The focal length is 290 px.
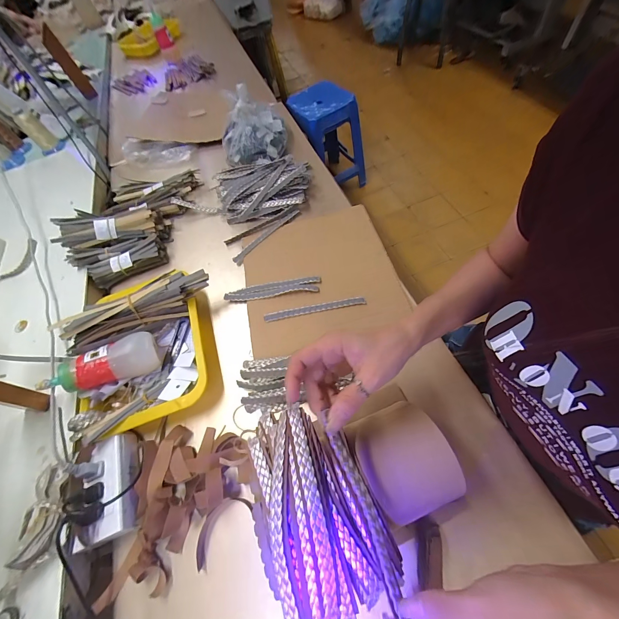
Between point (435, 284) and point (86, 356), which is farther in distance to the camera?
point (435, 284)

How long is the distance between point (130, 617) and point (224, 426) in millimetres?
221

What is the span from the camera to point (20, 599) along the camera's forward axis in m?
0.335

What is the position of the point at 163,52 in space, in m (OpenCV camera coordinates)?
(-0.587, -1.037, 1.160)

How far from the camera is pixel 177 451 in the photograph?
40.6 cm

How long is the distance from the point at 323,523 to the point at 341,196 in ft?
1.883

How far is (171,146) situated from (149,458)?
76.4 centimetres

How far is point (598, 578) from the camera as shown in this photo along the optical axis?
8.44 inches

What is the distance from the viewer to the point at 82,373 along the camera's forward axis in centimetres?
41.9

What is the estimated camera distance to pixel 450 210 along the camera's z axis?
1.450 metres

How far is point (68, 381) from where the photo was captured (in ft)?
1.365

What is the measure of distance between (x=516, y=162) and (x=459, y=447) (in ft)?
5.299

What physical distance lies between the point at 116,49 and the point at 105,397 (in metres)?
1.555

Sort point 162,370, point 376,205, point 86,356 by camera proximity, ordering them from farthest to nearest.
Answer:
point 376,205 > point 162,370 > point 86,356

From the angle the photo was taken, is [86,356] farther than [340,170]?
No

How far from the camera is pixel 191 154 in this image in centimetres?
76.2

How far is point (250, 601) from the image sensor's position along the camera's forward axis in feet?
1.080

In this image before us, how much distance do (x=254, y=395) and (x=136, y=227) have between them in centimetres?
44.3

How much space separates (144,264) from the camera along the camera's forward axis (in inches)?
23.03

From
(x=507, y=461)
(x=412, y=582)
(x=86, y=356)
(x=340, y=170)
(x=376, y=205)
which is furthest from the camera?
(x=340, y=170)

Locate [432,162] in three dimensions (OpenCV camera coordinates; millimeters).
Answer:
(691, -831, 1623)

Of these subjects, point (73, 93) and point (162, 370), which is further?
point (73, 93)

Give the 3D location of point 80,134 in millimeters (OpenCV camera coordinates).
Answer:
(-607, -463, 763)
